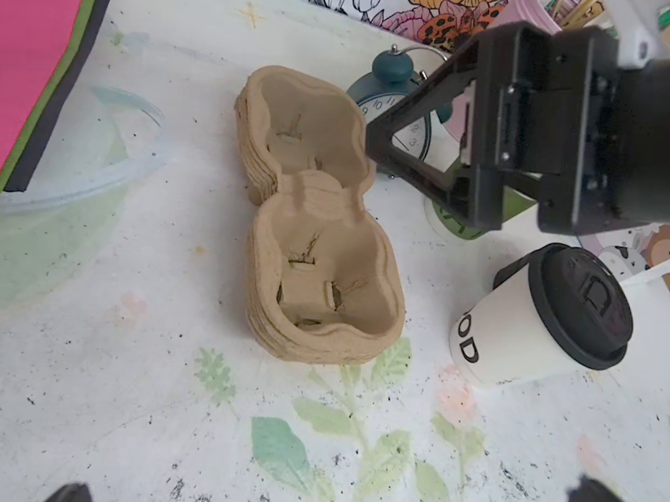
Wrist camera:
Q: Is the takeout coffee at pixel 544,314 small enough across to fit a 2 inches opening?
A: No
